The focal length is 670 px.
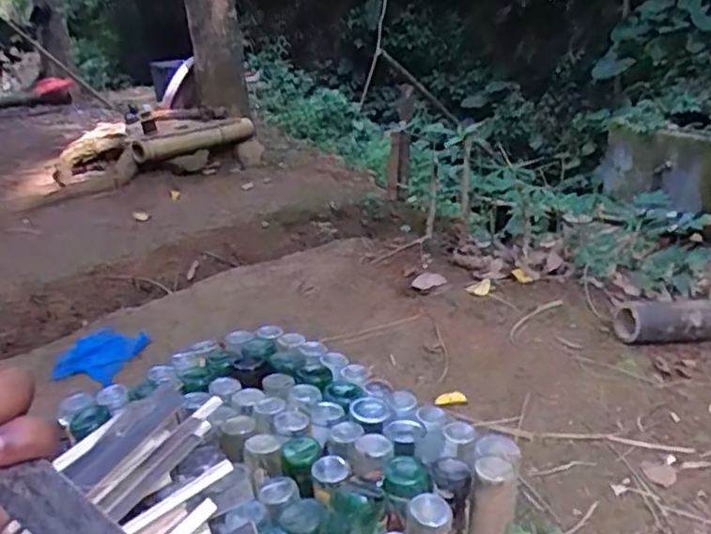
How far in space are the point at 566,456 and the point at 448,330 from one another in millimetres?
563

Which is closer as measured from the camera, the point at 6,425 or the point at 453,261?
the point at 6,425

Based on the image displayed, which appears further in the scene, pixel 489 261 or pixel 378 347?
pixel 489 261

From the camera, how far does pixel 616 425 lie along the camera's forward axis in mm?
1441

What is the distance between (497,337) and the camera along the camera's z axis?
179.5cm

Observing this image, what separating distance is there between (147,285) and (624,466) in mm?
1744

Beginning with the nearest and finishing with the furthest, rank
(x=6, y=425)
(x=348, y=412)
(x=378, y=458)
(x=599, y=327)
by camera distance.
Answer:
(x=6, y=425) < (x=378, y=458) < (x=348, y=412) < (x=599, y=327)

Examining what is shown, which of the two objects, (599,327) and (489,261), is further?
(489,261)

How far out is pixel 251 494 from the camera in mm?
928

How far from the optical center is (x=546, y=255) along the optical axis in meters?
2.694

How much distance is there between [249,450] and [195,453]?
86 mm

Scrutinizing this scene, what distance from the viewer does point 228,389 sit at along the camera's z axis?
1.209 meters

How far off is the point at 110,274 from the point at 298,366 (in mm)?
1362

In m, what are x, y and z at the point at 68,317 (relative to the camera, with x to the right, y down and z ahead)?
(-0.981, 0.172, 2.249)

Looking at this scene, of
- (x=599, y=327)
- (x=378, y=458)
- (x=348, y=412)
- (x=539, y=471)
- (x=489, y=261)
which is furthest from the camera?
(x=489, y=261)

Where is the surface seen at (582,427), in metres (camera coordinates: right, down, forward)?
(0.473, 0.334, 1.425)

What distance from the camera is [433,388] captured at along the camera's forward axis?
5.136ft

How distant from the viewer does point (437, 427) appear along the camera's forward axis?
1.114m

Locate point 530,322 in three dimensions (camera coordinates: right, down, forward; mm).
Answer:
(474, 152, 1853)

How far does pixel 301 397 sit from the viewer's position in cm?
117.3

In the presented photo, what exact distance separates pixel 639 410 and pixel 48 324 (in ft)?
6.014

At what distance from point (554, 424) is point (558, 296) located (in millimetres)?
648

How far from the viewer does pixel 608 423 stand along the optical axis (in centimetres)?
144.3
